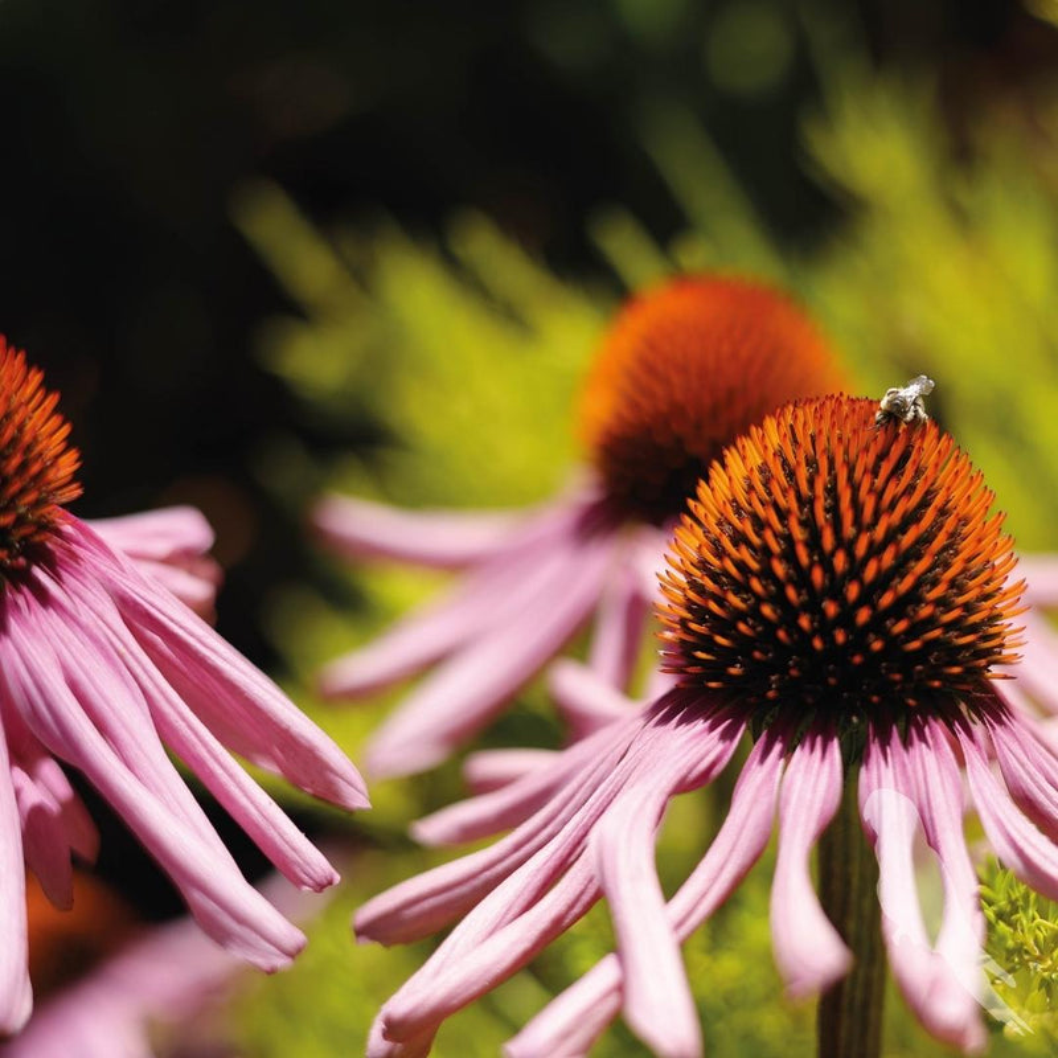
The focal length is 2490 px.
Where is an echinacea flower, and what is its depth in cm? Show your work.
Location: (583, 530)
Edge pixels: (369, 769), (786, 300)
Apparent span = √((786 - 369)² + (769 - 300)²) = 628 px
Actual span ≈ 8.7 cm
Depth = focal length × actual span / apparent span = 2490 × 8.7 / 628 = 34.5 cm
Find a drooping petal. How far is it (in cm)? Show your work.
Location: (959, 895)
Edge pixels: (935, 724), (967, 1052)
Apparent span = √((967 - 935)² + (1052 - 724)²) = 330 px
Actual span ≈ 2.7 cm
Depth = focal length × actual span / apparent span = 2490 × 2.7 / 330 = 20.4 cm
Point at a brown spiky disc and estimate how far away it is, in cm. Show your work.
Location: (839, 568)
Edge pixels: (664, 578), (1013, 557)
Apparent span = √((1013 - 664)² + (578 - 557)²) = 350 px
Actual span ≈ 3.3 cm
Depth = focal length × actual span / apparent span = 2490 × 3.3 / 350 = 23.5 cm
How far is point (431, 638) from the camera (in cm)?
35.1
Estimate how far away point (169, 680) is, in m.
0.241
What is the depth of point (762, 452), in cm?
24.2
